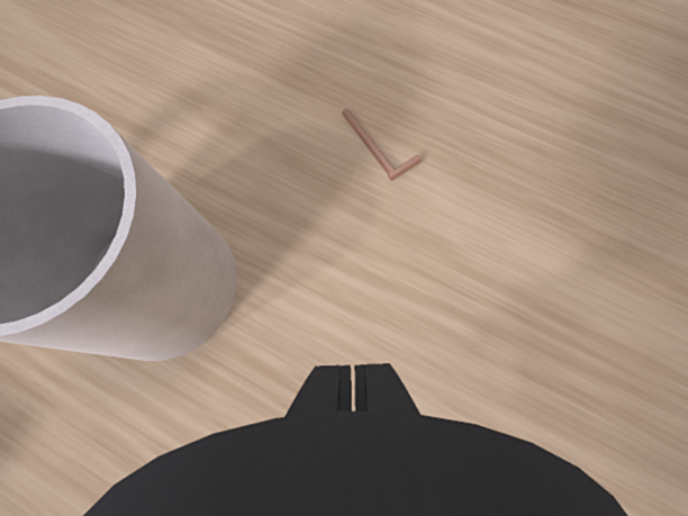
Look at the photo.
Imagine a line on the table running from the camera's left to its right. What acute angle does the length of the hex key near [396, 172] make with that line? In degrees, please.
Roughly 57°
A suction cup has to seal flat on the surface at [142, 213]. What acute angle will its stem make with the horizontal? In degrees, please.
Roughly 0°
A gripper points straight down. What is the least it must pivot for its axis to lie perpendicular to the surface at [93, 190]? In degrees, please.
Roughly 90°
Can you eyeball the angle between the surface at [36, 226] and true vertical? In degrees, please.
Roughly 0°
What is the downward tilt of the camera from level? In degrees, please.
Roughly 73°
